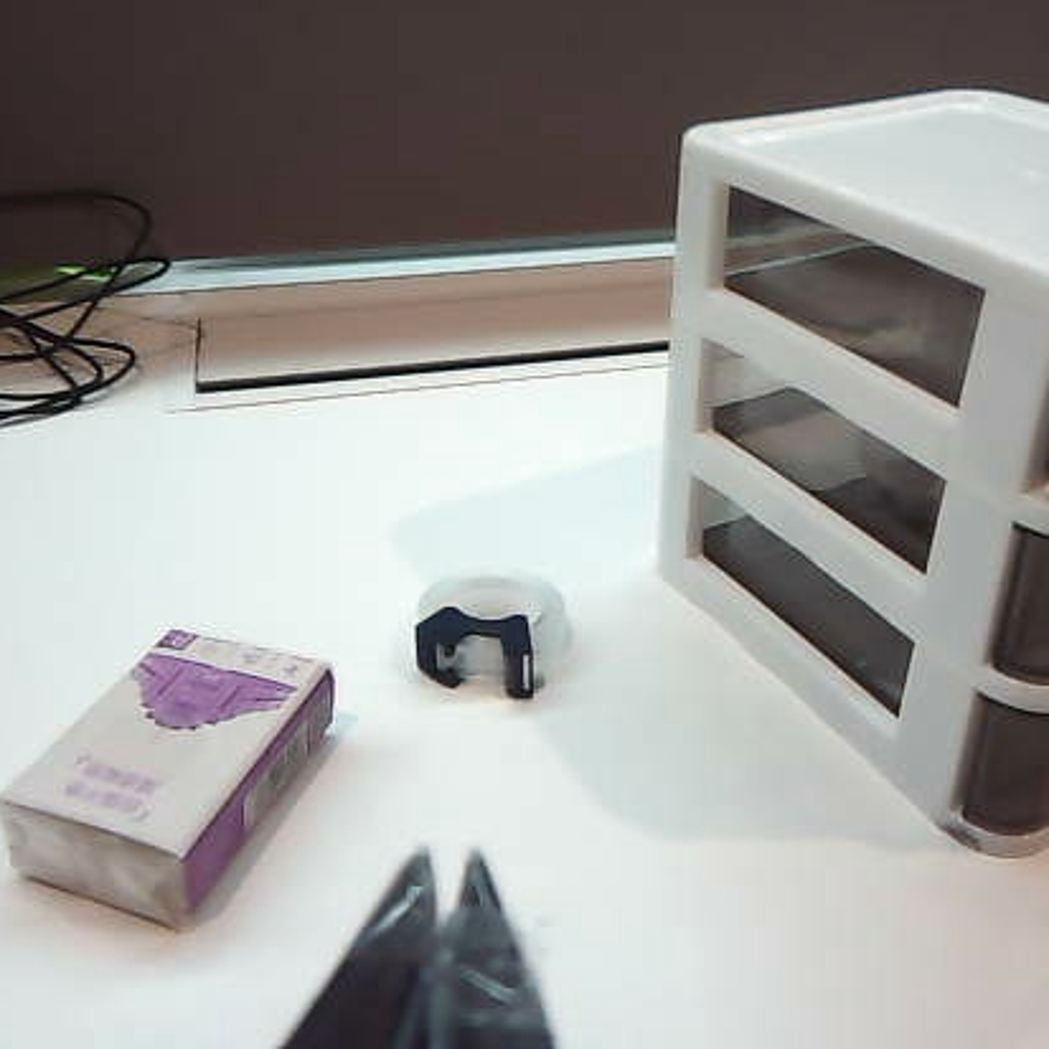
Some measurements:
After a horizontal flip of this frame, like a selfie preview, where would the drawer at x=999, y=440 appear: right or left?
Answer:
Left.
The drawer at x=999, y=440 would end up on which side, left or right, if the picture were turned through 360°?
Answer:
Right.
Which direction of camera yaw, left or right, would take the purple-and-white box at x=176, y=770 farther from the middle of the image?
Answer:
Right.
